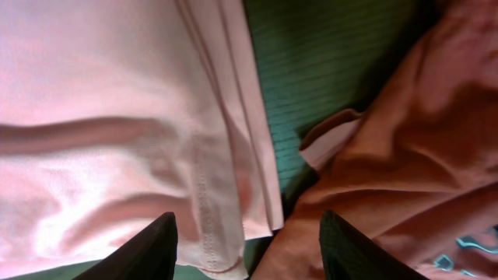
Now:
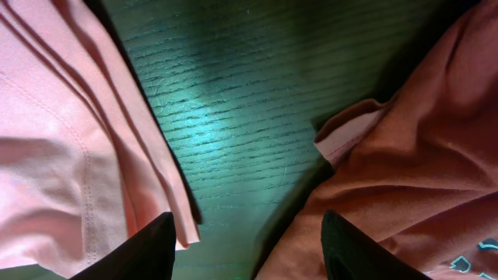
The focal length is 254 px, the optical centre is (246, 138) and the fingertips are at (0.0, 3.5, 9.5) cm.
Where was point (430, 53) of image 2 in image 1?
[400, 66]
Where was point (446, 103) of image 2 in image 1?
[416, 111]
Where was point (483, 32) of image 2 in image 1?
[442, 50]
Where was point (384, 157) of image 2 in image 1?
[364, 163]
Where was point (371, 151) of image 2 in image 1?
[352, 157]
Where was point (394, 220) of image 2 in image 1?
[376, 222]
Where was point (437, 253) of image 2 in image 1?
[417, 252]
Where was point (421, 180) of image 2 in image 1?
[397, 184]
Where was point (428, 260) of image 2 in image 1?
[409, 260]
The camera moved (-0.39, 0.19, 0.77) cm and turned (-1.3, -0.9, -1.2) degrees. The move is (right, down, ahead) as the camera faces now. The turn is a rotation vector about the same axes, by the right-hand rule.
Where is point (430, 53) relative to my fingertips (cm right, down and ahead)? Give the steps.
Same point in image 1: (400, 66)
Lens distortion: small
Without the rotation = (400, 66) rotated by (1.3, 0.9, 1.2) degrees = (408, 62)
Shift in x = 408 - 430 = -22 px
Pixels from centre = 408 - 246 = 162 px
Depth = (focal length * move right - pixels from centre * move ahead) / shift = (254 * (-0.39) - 162 * 0.77) / (-22) = (-99.06 - 124.74) / (-22) = -223.8 / (-22) = 10.2 cm
Right of the camera = (x - centre x) * depth / focal length = (430 - 246) * 10.2 / 254 = 7.4 cm
Down from the camera = (y - centre y) * depth / focal length = (53 - 138) * 10.2 / 254 = -3.4 cm
From the fingertips = (right, down, depth) - fingertips = (7.4, -3.4, 10.2) - (0.0, 3.5, 9.5) = (7.4, -6.9, 0.7) cm
Is that point where the fingertips would close? no
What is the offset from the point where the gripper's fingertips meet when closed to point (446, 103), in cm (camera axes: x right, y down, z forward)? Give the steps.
Same point in image 1: (416, 111)
Lens distortion: small
Without the rotation = (416, 111) rotated by (1.3, 0.9, 1.2) degrees = (423, 108)
Shift in x = 423 - 446 = -23 px
Pixels from centre = 423 - 246 = 177 px
Depth = (focal length * move right - pixels from centre * move ahead) / shift = (254 * (-0.39) - 177 * 0.77) / (-23) = (-99.06 - 136.29) / (-23) = -235.35 / (-23) = 10.2 cm
Right of the camera = (x - centre x) * depth / focal length = (446 - 246) * 10.2 / 254 = 8.0 cm
Down from the camera = (y - centre y) * depth / focal length = (103 - 138) * 10.2 / 254 = -1.4 cm
From the fingertips = (right, down, depth) - fingertips = (8.0, -1.4, 10.2) - (0.0, 3.5, 9.5) = (8.0, -4.9, 0.7) cm
Is that point where the fingertips would close? no
